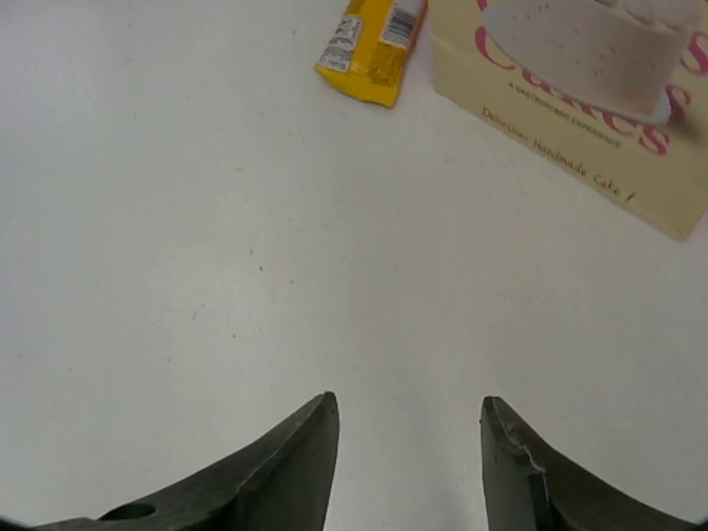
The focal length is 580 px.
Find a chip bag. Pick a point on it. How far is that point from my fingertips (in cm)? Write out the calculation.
Where the fingertips would meet: pixel (408, 411), depth ≈ 14.9 cm
Chip bag: pixel (362, 64), depth ≈ 41.6 cm
Ahead = object depth − fingertip depth = 41.6 − 14.9 = 26.7 cm
Right of the fingertips ≈ -4.5 cm
Down from the fingertips ≈ -22.1 cm
Distance = √(ahead² + right² + down²) = √(26.7² + (-4.5)² + (-22.1)²) = 35.0 cm
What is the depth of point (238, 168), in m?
0.413
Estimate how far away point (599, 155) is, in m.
0.363
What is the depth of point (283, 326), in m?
0.376
